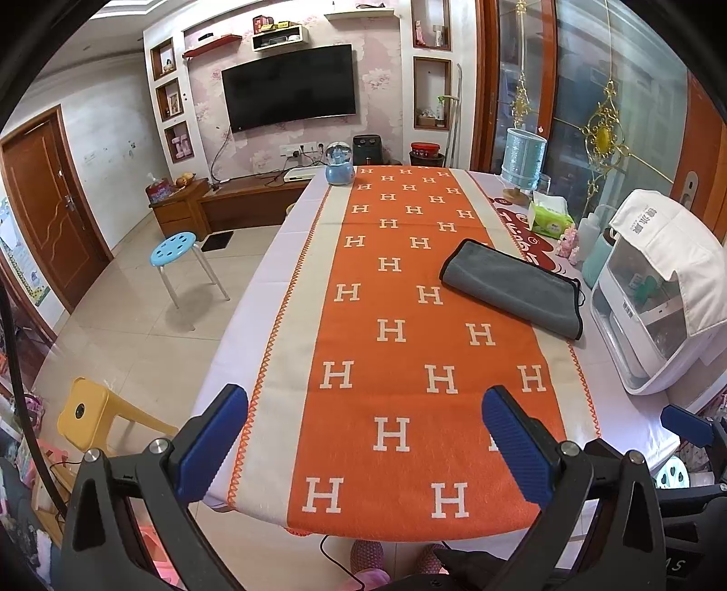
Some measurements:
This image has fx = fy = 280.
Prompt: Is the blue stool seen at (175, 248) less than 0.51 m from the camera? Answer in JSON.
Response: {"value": false}

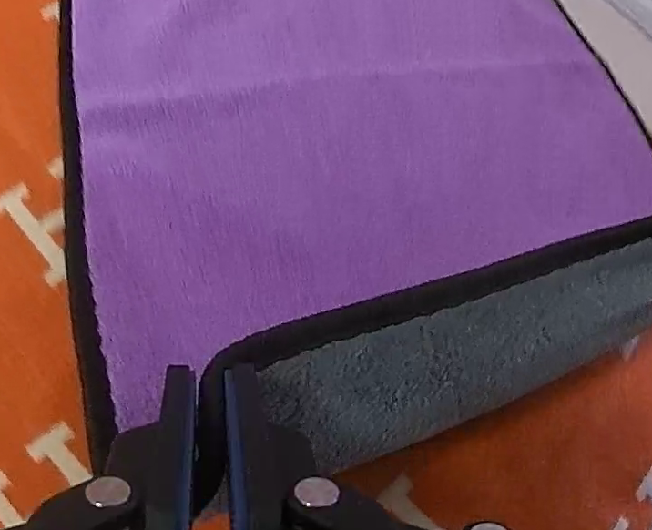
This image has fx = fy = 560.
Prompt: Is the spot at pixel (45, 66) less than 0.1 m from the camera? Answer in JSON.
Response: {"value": false}

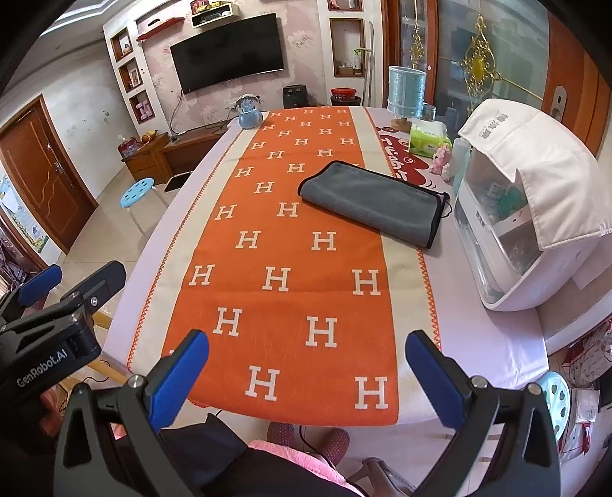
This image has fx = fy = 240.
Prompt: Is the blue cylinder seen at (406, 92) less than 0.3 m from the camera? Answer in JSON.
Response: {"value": false}

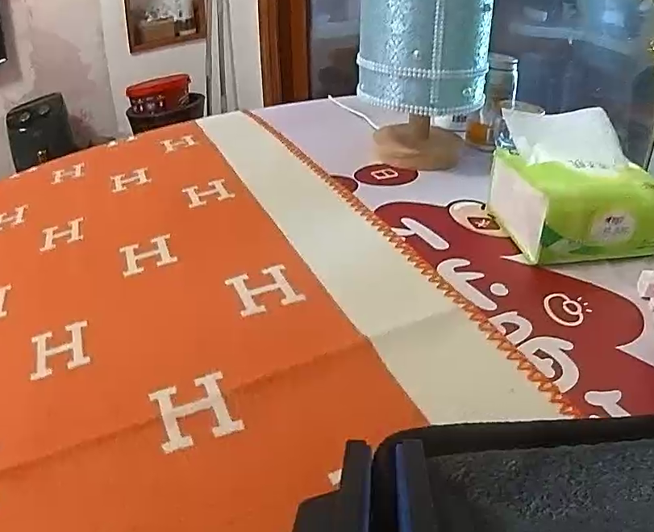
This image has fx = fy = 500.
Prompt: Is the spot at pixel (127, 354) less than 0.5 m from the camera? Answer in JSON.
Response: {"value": true}

